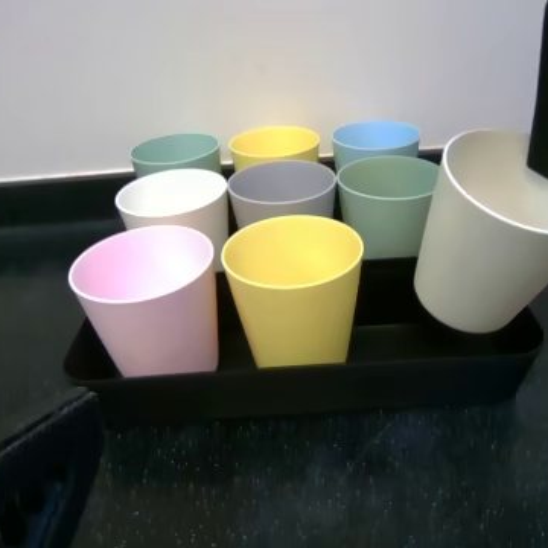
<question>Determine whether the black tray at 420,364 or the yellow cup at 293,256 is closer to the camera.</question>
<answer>the black tray</answer>
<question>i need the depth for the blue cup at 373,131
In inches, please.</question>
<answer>16.9in</answer>
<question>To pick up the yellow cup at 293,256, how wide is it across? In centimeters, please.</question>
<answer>6.3cm</answer>
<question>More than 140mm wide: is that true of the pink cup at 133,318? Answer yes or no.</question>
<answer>no</answer>
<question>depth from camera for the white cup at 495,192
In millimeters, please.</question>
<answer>252mm</answer>
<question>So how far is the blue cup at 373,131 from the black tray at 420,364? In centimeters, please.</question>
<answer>24.8cm</answer>
